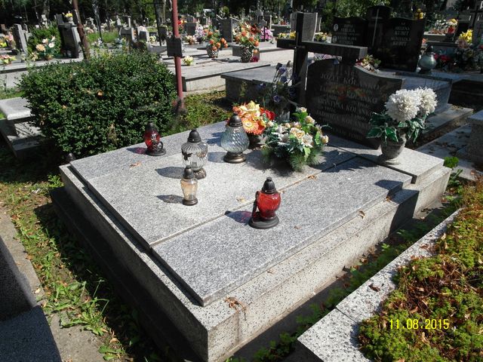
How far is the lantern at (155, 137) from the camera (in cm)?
257.4
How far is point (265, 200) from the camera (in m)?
1.512
